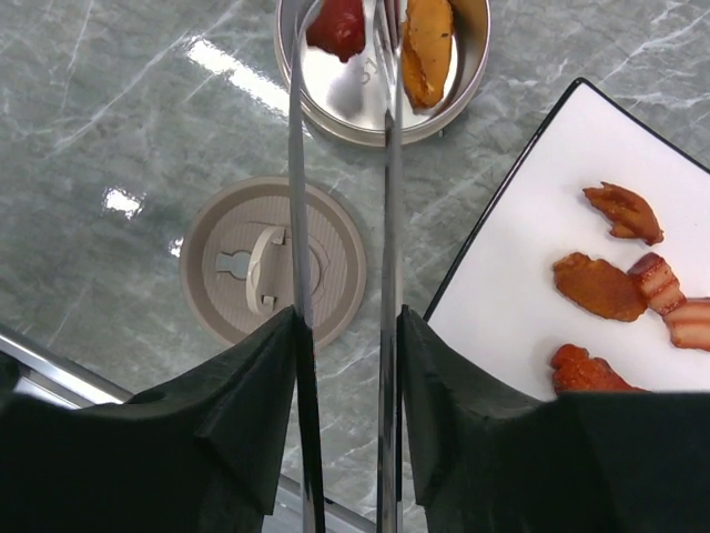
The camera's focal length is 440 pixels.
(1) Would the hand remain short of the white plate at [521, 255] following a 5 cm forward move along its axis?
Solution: Yes
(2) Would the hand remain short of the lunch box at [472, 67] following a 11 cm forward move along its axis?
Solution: Yes
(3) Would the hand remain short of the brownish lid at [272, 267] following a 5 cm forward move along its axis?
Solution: Yes
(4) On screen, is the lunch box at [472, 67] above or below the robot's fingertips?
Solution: Above
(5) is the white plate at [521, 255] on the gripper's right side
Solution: Yes
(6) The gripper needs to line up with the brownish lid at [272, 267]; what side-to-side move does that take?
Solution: Left 5.2 cm
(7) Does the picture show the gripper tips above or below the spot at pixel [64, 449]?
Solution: Above
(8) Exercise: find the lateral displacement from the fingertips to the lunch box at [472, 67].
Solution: Right 6.3 cm
